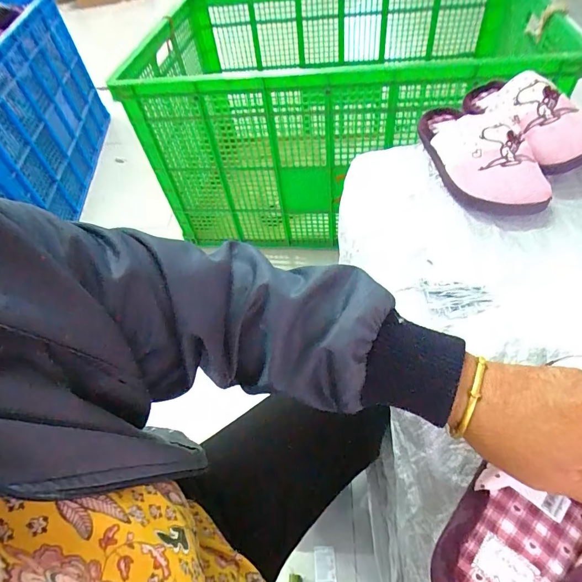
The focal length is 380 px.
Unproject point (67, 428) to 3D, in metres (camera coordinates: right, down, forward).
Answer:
(-0.103, 0.064, 0.175)

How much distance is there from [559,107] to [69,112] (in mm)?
1571

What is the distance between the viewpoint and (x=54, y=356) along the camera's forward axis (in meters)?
0.184

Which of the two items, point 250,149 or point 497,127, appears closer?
point 497,127

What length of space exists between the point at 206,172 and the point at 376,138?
451 mm

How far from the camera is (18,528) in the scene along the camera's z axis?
0.492 ft

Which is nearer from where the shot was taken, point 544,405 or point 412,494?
point 544,405

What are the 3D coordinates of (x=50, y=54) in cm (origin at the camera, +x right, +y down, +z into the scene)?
(-81.9, -80.4, 129.1)

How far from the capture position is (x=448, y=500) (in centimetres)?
29.4

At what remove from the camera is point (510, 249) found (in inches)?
17.58

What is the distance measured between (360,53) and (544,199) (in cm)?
144.2

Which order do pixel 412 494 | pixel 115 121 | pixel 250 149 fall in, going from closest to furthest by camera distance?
pixel 412 494 → pixel 250 149 → pixel 115 121

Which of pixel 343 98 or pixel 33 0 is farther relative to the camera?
pixel 33 0

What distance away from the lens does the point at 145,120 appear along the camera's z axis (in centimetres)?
89.9

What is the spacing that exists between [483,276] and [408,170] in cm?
20.9

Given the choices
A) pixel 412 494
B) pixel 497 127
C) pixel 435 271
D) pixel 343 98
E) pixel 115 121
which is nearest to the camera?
pixel 412 494

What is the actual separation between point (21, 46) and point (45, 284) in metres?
1.554

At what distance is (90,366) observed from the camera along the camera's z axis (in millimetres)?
207

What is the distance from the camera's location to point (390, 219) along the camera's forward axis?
51.2 cm

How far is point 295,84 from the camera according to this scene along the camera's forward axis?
0.789 meters

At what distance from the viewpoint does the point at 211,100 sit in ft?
2.883

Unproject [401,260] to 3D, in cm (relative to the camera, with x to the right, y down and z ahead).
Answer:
(13.3, -3.6, 45.4)

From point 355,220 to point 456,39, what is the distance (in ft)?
3.635
